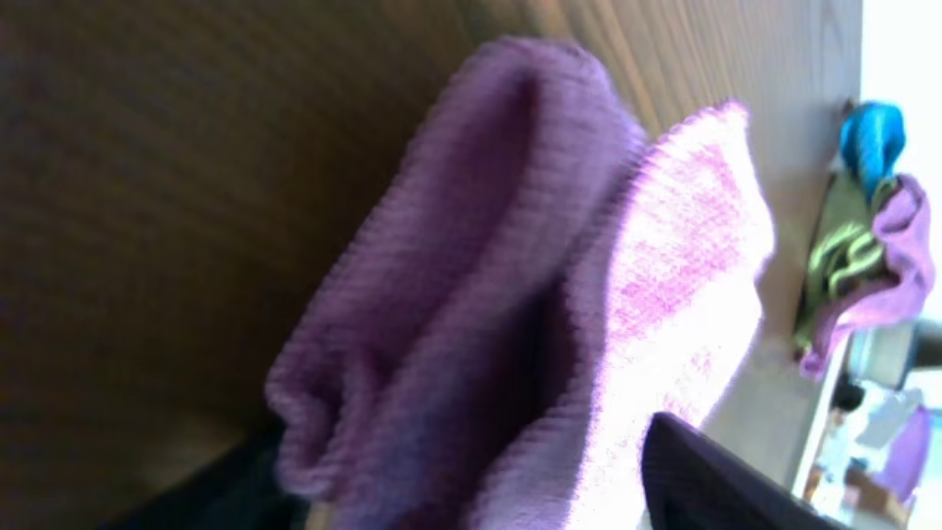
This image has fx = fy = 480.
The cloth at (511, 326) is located 2.5 cm from the end effector's fingertips.
